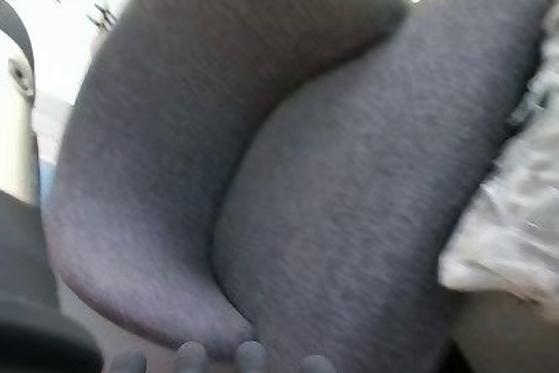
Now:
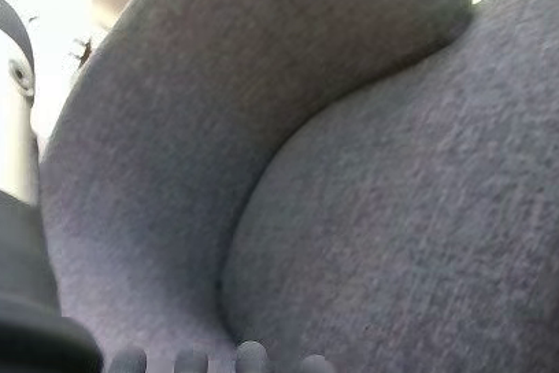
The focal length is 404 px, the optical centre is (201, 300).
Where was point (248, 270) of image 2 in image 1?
[231, 227]
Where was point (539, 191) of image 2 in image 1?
[414, 169]
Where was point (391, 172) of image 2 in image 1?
[331, 149]
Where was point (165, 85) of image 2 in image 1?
[163, 66]
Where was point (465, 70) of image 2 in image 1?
[388, 66]
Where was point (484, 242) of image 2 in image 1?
[376, 206]
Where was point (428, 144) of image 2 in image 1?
[356, 128]
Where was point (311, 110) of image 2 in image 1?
[288, 87]
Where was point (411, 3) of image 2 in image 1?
[355, 5]
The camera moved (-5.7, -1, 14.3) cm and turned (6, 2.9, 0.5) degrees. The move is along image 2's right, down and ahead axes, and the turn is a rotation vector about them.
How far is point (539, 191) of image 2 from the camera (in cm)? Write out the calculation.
Same point in image 1: (414, 169)
Lens distortion: small
With the camera's turn undone = (414, 169) rotated by (-6, -2.9, -0.5) degrees = (382, 215)
Shift in x = 382 - 539 = -157 px
Pixels from centre = 382 - 201 = 181 px
Depth = (focal length · move right - pixels from centre · move ahead) / shift = (404 · (-5.7) - 181 · 14.3) / (-157) = (-2302.8 - 2588.3) / (-157) = -4891.1 / (-157) = 31.2 cm
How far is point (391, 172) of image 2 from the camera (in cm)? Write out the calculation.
Same point in image 1: (331, 149)
Lens distortion: small
With the camera's turn undone = (331, 149) rotated by (-6, -2.9, -0.5) degrees = (304, 196)
Shift in x = 304 - 391 = -87 px
Pixels from centre = 304 - 201 = 103 px
Depth = (focal length · move right - pixels from centre · move ahead) / shift = (404 · (-5.7) - 103 · 14.3) / (-87) = (-2302.8 - 1472.9) / (-87) = -3775.7 / (-87) = 43.4 cm
